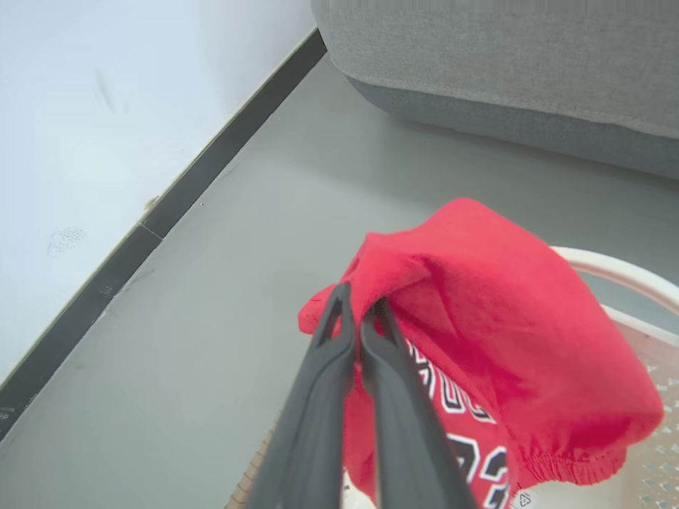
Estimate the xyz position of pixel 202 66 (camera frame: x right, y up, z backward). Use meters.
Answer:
(-0.218, 0.301, -0.569)

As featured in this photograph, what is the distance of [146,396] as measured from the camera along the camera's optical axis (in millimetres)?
464

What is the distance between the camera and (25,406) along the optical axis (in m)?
0.526

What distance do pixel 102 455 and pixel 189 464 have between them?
13.9 centimetres

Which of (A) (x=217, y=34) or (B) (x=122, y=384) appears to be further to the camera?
(A) (x=217, y=34)

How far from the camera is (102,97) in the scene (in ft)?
1.576

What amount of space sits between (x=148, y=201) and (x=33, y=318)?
0.236 metres

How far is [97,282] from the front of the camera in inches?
22.00

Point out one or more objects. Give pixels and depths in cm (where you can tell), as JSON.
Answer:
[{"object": "seat", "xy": [583, 71], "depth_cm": 25.1}, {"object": "basket", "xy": [653, 286], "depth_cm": 14.3}, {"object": "red garment", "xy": [512, 326]}]

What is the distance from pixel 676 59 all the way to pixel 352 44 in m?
0.285

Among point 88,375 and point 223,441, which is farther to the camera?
point 88,375

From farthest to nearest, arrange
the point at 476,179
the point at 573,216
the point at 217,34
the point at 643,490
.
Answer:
the point at 217,34 > the point at 476,179 > the point at 573,216 > the point at 643,490

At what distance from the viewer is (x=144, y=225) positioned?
0.587 m

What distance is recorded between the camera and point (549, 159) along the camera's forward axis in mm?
436

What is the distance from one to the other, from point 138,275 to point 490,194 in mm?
559

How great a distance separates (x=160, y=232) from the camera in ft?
1.987

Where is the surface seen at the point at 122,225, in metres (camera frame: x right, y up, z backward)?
(-0.343, 0.045, -0.563)

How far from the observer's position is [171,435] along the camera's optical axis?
0.426 meters
